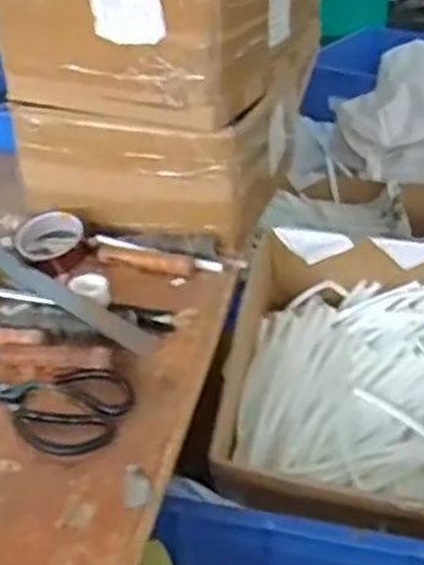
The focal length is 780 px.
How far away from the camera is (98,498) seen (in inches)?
26.39

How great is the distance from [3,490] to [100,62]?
1.706ft

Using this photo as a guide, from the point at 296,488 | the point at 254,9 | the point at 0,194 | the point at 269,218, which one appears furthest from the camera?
the point at 269,218

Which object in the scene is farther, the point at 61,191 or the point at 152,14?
the point at 61,191

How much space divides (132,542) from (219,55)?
20.77 inches

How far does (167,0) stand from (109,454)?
494 mm

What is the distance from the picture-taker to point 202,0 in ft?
2.77

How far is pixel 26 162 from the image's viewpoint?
1.06 meters

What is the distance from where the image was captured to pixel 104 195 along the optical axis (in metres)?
1.06

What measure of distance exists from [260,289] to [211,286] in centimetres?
9.8

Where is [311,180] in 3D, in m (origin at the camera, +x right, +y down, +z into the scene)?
(0.248, -0.255, 1.938)

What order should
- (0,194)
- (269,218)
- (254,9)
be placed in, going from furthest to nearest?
1. (269,218)
2. (0,194)
3. (254,9)

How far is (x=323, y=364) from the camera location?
0.98 metres

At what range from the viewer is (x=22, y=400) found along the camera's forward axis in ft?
2.53

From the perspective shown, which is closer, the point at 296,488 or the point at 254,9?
the point at 296,488

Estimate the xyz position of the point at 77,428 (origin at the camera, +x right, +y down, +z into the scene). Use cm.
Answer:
(-12.7, 13.7, 74.0)

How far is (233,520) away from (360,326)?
1.152ft

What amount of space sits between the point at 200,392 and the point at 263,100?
1.447ft

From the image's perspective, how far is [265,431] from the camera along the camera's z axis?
914 millimetres

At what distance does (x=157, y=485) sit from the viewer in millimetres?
680

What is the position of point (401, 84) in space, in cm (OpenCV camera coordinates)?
(56.0, -58.6, 228.6)

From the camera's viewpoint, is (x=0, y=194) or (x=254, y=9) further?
(x=0, y=194)

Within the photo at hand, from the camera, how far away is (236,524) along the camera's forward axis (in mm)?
764
